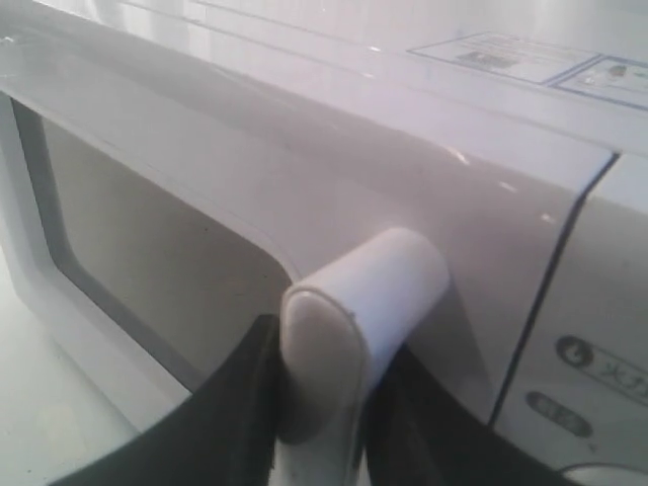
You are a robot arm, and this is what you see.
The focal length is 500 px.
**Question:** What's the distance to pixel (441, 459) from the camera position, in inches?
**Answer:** 2.6 in.

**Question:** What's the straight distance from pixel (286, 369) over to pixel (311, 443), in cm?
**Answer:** Estimated: 1.6 cm.

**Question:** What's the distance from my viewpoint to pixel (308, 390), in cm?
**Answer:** About 9.3 cm from the camera.

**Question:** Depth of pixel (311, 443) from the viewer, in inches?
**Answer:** That's 3.9 in.

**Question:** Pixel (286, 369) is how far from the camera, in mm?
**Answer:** Close to 97 mm.

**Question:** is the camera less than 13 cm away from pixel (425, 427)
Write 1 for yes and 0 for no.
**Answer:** 1

